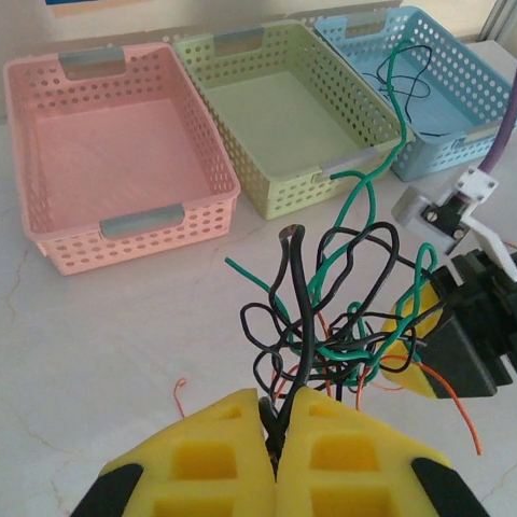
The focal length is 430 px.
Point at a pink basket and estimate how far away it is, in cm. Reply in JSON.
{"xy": [125, 175], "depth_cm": 53.7}
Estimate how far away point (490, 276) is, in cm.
26.6
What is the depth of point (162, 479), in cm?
6.1
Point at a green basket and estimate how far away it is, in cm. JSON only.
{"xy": [299, 121], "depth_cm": 63.3}
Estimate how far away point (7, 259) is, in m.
0.458
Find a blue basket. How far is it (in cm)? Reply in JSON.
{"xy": [456, 119], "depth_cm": 67.8}
